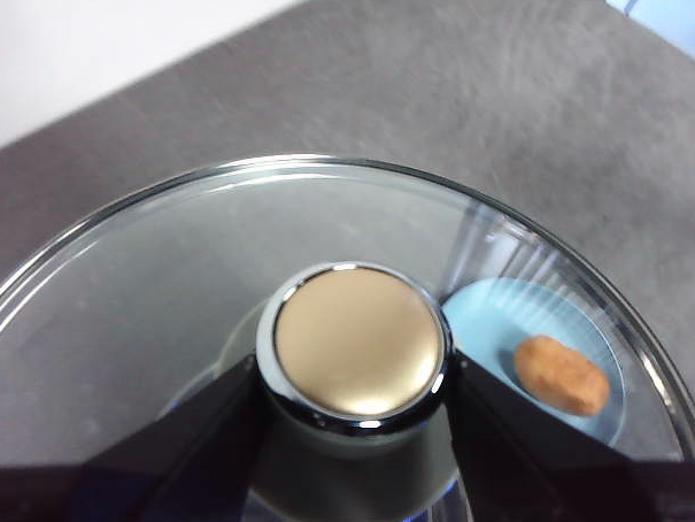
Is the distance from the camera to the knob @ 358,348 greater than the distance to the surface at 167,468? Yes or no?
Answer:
Yes
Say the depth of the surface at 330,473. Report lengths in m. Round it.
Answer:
I'd say 0.11 metres.
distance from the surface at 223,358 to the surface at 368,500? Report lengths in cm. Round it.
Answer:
5 centimetres
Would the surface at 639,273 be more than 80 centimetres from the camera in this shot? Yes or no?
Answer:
No
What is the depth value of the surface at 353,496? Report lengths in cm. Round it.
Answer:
Its depth is about 11 centimetres.
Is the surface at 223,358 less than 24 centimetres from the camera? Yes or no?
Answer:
Yes
